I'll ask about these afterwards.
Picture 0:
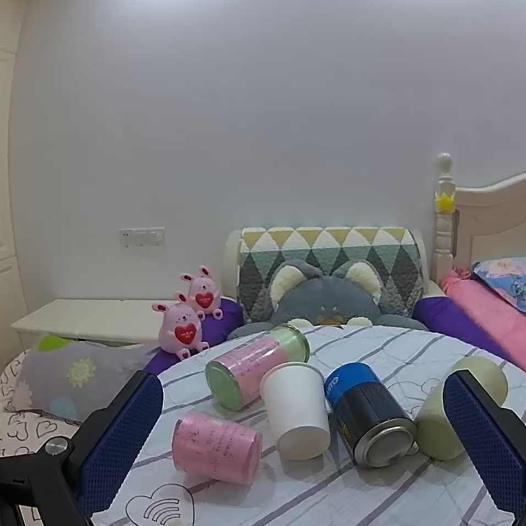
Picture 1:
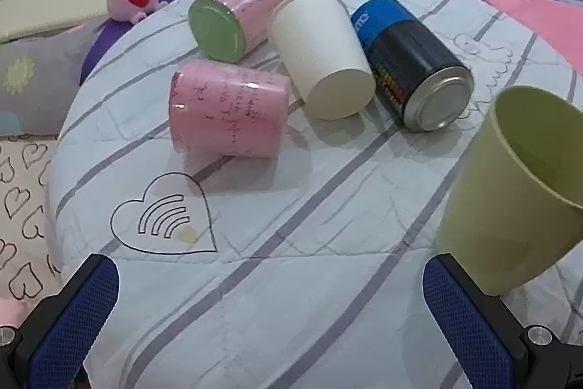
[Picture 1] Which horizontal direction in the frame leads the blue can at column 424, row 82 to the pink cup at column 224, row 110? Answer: left
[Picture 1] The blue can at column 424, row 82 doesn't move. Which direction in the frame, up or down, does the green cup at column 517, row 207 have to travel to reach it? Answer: up
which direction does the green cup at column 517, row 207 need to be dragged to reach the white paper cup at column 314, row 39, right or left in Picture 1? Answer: left
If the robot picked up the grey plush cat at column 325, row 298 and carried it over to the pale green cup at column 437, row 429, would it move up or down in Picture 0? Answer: down
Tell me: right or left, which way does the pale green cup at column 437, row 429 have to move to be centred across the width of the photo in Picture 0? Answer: left
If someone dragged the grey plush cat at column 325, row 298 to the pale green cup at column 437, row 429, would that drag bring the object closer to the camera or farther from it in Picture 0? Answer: closer
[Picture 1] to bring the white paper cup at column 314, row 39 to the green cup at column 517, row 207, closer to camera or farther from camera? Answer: closer
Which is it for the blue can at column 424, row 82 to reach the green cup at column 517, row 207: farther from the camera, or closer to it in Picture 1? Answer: closer
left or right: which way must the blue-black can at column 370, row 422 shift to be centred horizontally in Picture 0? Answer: left
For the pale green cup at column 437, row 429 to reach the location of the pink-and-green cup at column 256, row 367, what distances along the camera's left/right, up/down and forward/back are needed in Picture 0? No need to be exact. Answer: 0.18 m left, 0.04 m up, 0.11 m forward
